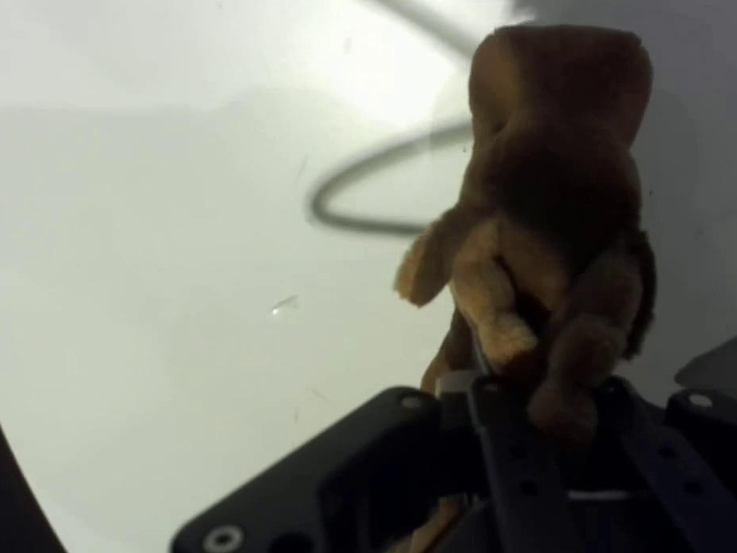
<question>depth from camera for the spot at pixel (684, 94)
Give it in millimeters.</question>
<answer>186mm</answer>
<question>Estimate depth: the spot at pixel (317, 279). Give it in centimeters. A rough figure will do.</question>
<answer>24cm</answer>
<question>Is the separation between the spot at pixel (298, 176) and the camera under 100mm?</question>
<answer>No</answer>
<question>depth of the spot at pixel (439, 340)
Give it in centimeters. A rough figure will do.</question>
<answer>24cm</answer>
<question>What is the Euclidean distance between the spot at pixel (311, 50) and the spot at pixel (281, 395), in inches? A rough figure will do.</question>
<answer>6in</answer>
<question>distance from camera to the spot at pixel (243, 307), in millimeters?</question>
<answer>256mm</answer>
